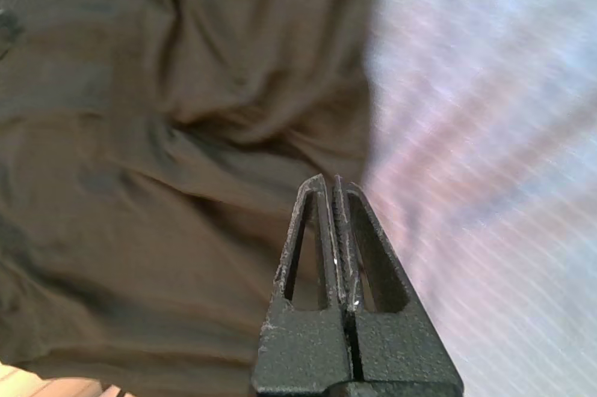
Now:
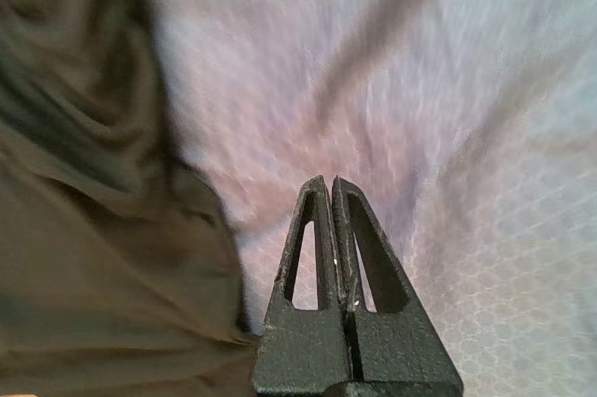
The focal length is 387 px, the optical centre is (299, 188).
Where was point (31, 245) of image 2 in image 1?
[148, 251]
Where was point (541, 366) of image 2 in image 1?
out of view
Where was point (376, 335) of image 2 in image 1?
on the gripper
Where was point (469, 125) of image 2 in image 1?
out of view
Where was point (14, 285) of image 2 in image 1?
[120, 284]
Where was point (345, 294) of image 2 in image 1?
on the gripper
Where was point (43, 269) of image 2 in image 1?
[157, 275]
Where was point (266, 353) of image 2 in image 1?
on the gripper
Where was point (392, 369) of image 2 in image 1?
on the gripper
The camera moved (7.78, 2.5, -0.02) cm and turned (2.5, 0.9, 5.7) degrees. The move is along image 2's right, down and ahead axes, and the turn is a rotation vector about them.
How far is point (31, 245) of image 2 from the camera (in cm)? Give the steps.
In image 1: (148, 251)
Lens distortion: small
With the camera's turn undone = (148, 251) rotated by (-2.5, -0.9, -5.7) degrees = (148, 284)
Parallax in x = 148 - 31 = 117 px
Pixels from centre = 148 - 299 = -151 px
Depth = (focal length * move right - pixels from centre * move ahead) / parallax = (387 * 7.78 - (-151) * (-0.02)) / 117 = (3010.86 - 3.02) / 117 = 3007.84 / 117 = 25.7 cm
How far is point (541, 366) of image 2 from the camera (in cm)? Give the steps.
In image 1: out of view, so can't triangulate
Depth: about 14.7 cm
